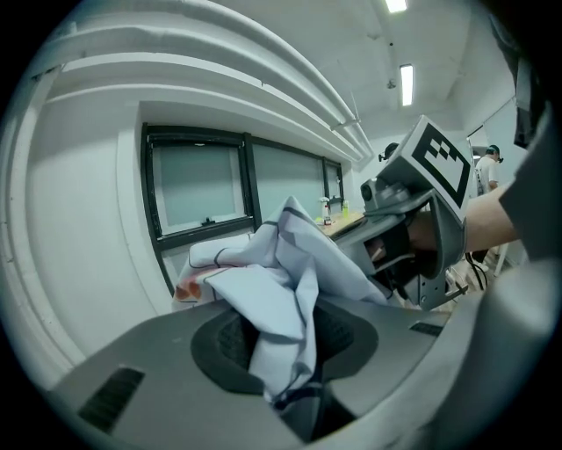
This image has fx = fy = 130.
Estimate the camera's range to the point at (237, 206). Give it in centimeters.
126.8 cm
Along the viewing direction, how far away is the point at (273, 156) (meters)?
1.525 m
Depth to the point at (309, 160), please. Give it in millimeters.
2084 mm
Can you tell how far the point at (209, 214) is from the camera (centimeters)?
108.5 cm
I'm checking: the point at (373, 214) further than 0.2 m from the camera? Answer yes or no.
no
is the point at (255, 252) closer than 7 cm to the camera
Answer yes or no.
no
